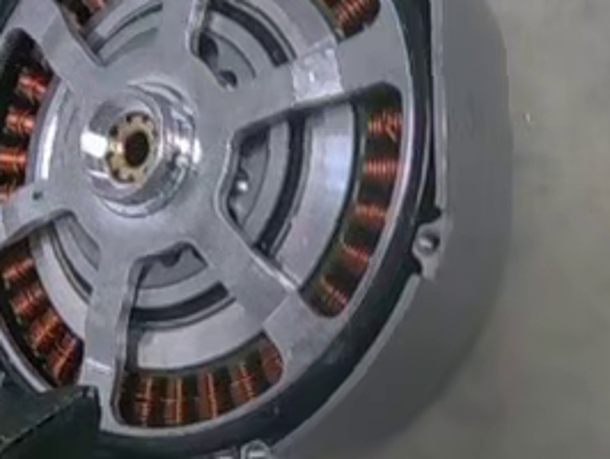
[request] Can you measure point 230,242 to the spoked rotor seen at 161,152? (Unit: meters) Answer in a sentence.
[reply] A string stretched from point 230,242 to the spoked rotor seen at 161,152 would measure 0.015 m.
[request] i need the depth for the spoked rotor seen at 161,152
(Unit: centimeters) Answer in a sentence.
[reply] Relative to the camera, the spoked rotor seen at 161,152 sits at a depth of 11.7 cm.
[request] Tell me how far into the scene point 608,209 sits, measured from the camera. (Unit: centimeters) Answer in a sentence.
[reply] Seen from the camera, point 608,209 lies at a depth of 11.6 cm.
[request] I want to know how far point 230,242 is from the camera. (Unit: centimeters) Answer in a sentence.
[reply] The camera sees point 230,242 at a depth of 11.4 cm.
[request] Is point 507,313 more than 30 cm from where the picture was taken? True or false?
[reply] false
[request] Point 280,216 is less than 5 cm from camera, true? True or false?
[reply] false
